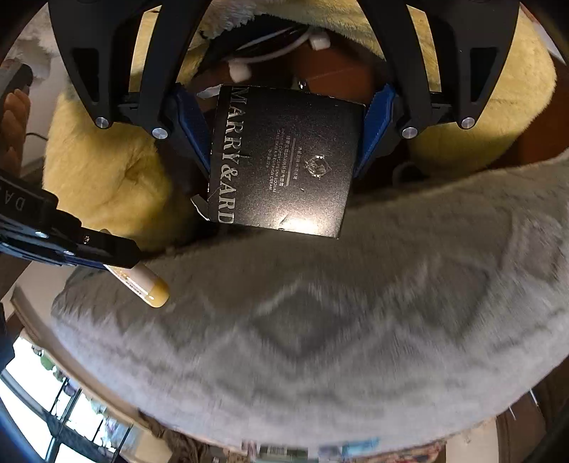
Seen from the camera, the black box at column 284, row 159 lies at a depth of 9.5 cm.
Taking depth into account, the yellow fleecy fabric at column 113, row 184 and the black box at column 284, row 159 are 35.2 cm apart.
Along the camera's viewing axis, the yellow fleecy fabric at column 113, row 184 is 28.7 cm out.
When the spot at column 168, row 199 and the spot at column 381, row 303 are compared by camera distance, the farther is the spot at column 168, row 199.
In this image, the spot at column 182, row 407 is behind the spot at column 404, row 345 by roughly 5.2 cm.
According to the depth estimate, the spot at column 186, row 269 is 22.6 cm from the camera.
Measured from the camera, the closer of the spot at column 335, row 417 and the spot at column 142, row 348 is the spot at column 335, row 417.
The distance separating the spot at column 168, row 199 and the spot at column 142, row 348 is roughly 32.4 cm.
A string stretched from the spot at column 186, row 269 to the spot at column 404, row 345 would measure 21.8 cm.
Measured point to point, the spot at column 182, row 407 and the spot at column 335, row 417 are 15.1 cm apart.
